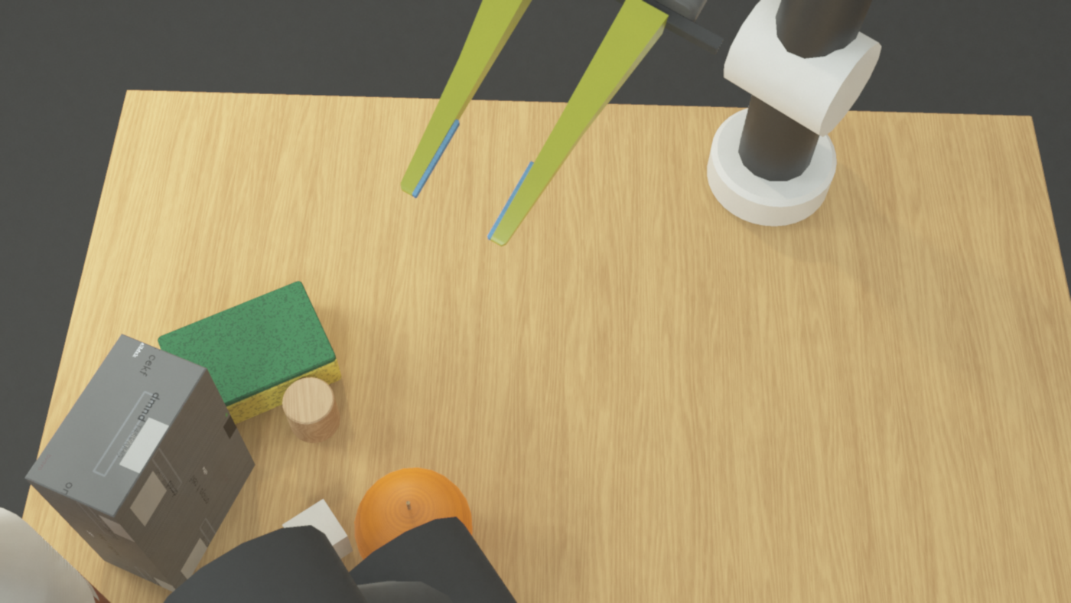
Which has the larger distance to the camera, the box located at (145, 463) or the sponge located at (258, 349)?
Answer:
the sponge
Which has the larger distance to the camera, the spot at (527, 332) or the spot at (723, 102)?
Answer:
the spot at (723, 102)
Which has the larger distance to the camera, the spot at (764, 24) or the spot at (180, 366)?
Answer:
the spot at (764, 24)
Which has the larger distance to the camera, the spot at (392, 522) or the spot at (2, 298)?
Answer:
the spot at (2, 298)
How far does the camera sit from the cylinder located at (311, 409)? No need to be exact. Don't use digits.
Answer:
eighty-five centimetres
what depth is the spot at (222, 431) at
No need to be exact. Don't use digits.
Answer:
seventy-nine centimetres
